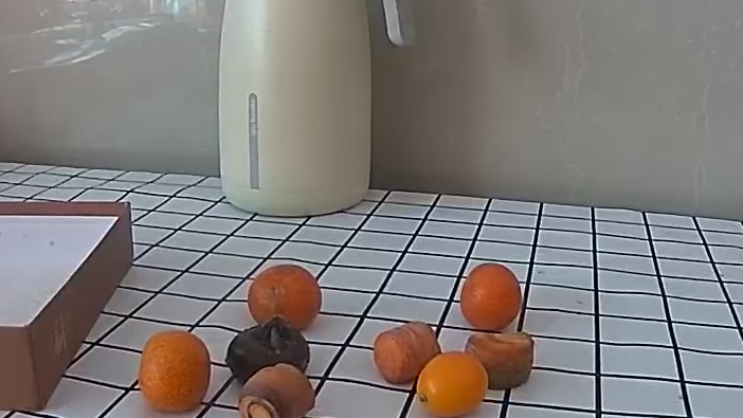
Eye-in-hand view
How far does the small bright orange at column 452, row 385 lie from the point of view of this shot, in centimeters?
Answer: 37.1cm.
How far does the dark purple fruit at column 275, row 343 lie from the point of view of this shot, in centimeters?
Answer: 39.6cm.
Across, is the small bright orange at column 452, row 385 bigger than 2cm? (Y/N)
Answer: Y
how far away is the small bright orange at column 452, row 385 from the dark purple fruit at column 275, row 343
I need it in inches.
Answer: Looks like 3.6in.
